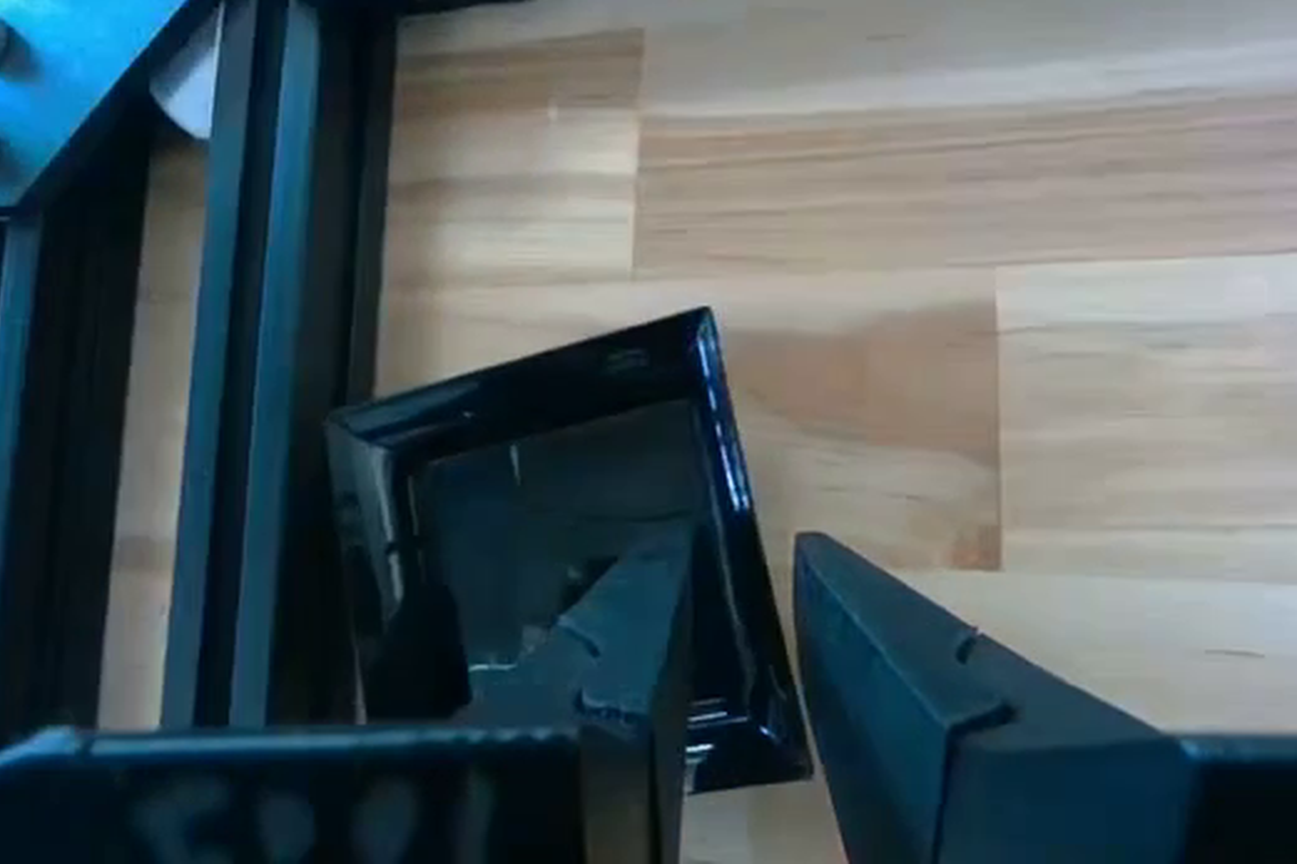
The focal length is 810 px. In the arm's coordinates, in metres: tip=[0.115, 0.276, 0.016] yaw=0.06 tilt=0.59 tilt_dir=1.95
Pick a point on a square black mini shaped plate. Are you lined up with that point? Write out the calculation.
Square black mini shaped plate: at (543, 566)
Spot straight below the gripper: (749, 563)
Error right in the image ~ -0.031 m
Error up in the image ~ 0.000 m
Image right, in the arm's axes = (cos(yaw), sin(yaw)) = (cos(0.06), sin(0.06)) = (0.998, 0.060)
Image up, in the arm's axes = (-sin(yaw), cos(yaw)) = (-0.060, 0.998)
Move = error right * image right + error up * image up = -0.031 * (0.998, 0.060) + 0.000 * (-0.060, 0.998) = (-0.031, -0.002) m
Target = tip + move = (0.115, 0.276) + (-0.031, -0.002) = (0.084, 0.274) m
Distance to move = sqrt((-0.031)**2 + (-0.002)**2) = 0.031 m
Lined up (within 0.02 m)? 0.031 >= 0.02, so no
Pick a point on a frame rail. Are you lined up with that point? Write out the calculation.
Frame rail: at (267, 342)
Spot straight below the gripper: (749, 563)
Error right in the image ~ -0.071 m
Error up in the image ~ 0.033 m
Image right, in the arm's axes = (cos(yaw), sin(yaw)) = (cos(0.06), sin(0.06)) = (0.998, 0.060)
Image up, in the arm's axes = (-sin(yaw), cos(yaw)) = (-0.060, 0.998)
Move = error right * image right + error up * image up = -0.071 * (0.998, 0.060) + 0.033 * (-0.060, 0.998) = (-0.073, 0.029) m
Target = tip + move = (0.115, 0.276) + (-0.073, 0.029) = (0.042, 0.305) m
Distance to move = sqrt((-0.073)**2 + 0.029**2) = 0.079 m
Lined up (within 0.02 m)? 0.079 >= 0.02, so no
